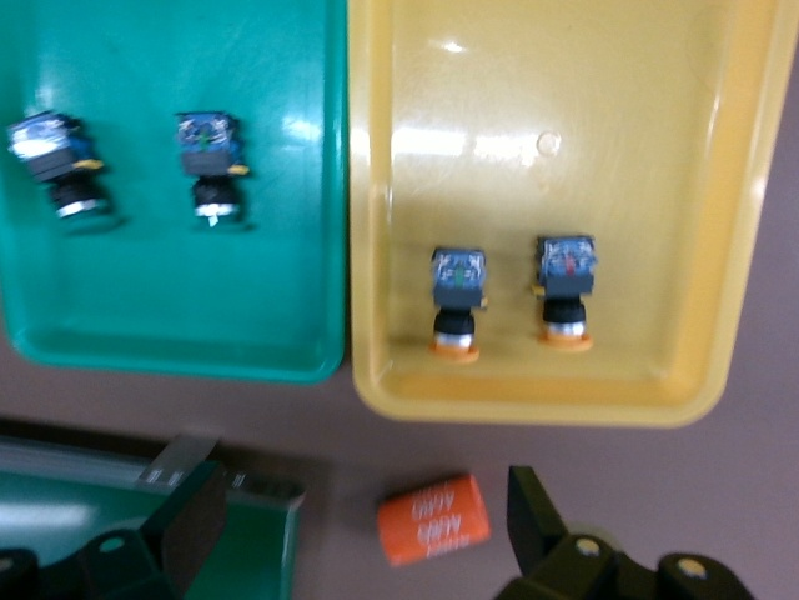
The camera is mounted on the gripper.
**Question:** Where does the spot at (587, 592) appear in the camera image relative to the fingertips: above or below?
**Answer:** below

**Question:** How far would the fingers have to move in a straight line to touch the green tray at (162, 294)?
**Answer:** 0.276 meters

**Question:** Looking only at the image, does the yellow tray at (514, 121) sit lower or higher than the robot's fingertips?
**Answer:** higher

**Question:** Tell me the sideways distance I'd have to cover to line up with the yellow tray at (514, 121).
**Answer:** right: 0.089 meters

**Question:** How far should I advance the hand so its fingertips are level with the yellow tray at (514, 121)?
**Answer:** 0.181 meters

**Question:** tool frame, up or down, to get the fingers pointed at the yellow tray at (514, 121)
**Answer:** up

